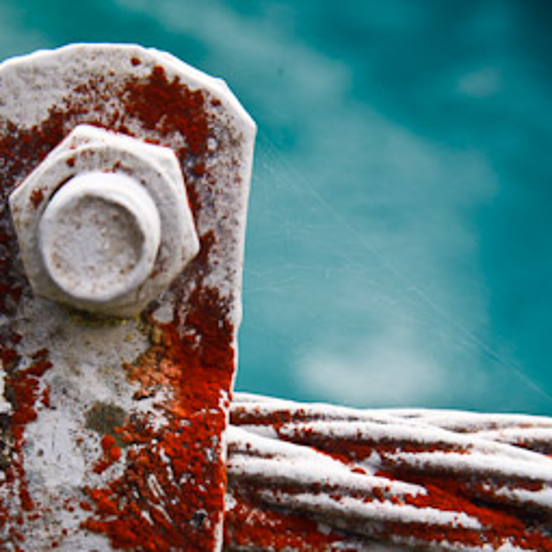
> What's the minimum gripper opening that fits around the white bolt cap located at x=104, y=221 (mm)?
25
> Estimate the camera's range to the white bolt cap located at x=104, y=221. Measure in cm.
18
